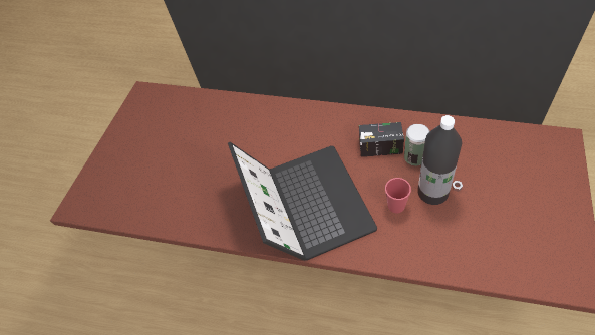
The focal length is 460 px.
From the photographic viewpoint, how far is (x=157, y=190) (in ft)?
4.65

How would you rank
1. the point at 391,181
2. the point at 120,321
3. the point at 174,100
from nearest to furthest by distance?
the point at 391,181 < the point at 174,100 < the point at 120,321

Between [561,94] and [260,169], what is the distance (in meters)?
1.94

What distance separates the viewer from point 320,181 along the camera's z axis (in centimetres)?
134.4

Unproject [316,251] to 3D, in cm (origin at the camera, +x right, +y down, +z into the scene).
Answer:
(5.1, 22.0, 122.2)

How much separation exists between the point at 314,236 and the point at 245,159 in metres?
0.28

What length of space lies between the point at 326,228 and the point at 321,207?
0.07 meters

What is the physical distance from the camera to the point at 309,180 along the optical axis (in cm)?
135.0

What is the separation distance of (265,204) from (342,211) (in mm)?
224

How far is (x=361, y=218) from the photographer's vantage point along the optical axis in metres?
1.26

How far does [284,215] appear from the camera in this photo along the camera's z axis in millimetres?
1266

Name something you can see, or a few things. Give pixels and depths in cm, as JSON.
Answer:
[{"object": "can", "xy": [415, 143], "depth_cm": 125.4}, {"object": "bottle", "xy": [438, 162], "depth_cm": 110.2}, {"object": "cup", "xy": [398, 192], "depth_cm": 126.4}, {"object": "box", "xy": [381, 139], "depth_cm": 132.5}]

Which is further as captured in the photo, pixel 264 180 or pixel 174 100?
pixel 174 100

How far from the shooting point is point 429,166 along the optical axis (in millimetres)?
1136

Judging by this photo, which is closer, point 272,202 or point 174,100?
point 272,202

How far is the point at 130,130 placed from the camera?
5.141ft

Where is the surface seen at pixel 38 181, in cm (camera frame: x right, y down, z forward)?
(-132.7, 6.8, 252.8)

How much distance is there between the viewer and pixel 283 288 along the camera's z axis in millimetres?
2014
